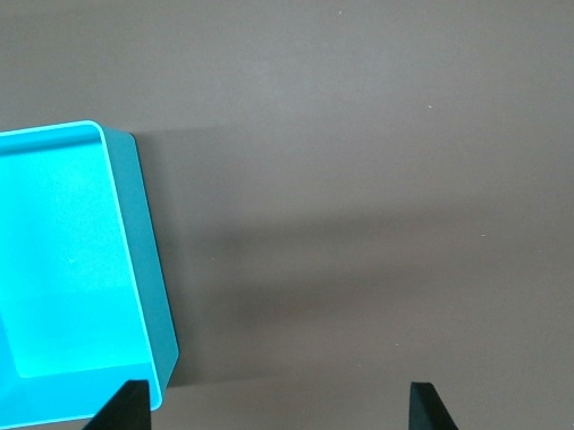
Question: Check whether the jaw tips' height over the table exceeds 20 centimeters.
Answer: yes

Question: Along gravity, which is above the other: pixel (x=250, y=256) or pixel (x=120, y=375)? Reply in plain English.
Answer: It's pixel (x=120, y=375).

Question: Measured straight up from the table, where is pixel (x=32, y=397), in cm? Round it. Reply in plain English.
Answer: Its height is 5 centimeters.

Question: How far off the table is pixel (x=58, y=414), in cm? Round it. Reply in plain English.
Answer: It's 10 centimeters up.

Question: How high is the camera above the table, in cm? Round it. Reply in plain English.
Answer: It's 54 centimeters up.

